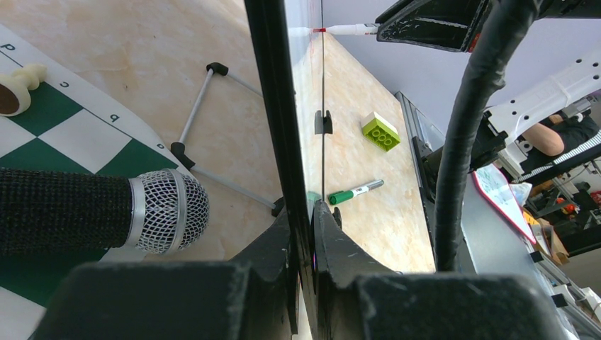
Suppose a haze effect is added that grows stronger toward the bottom of the picture; which of the smaller green marker at pixel column 341, row 196 or the green toy brick at pixel column 380, row 132 looks hazier? Answer: the smaller green marker
Gripper's trailing side when heading for the green toy brick at pixel column 380, row 132, camera view: left or right? Answer: left
